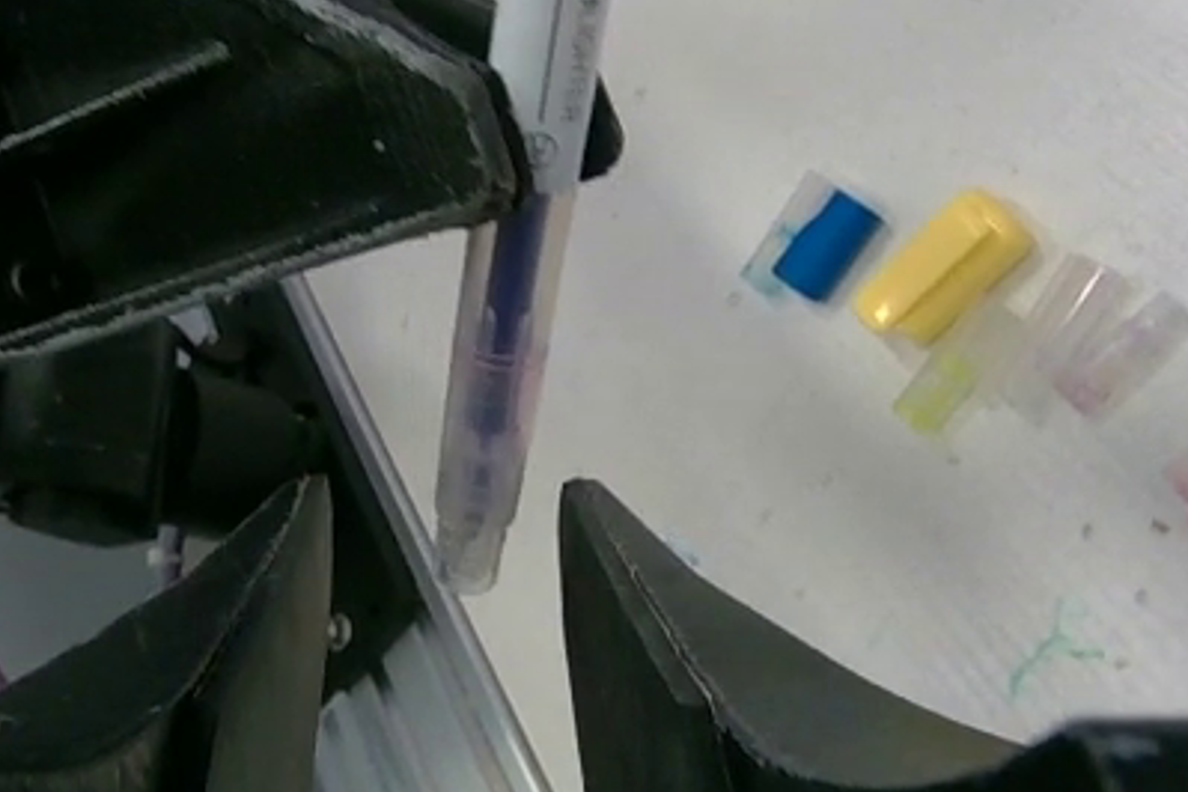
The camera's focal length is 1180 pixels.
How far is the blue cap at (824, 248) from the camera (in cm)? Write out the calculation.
Real span ≈ 3.0 cm
Edges: (797, 289), (857, 200)
Apparent span = √((857 − 797)² + (289 − 200)²) = 107 px
Distance = focal length × real span / apparent span = 1180 × 3.0 / 107 = 33.1 cm
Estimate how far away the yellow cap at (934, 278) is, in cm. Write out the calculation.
Real span ≈ 4.5 cm
Edges: (877, 332), (1008, 210)
Apparent span = √((1008 − 877)² + (332 − 210)²) = 179 px
Distance = focal length × real span / apparent span = 1180 × 4.5 / 179 = 29.7 cm
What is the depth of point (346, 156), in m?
0.117
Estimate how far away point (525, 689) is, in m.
0.385
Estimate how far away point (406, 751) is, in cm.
41.1
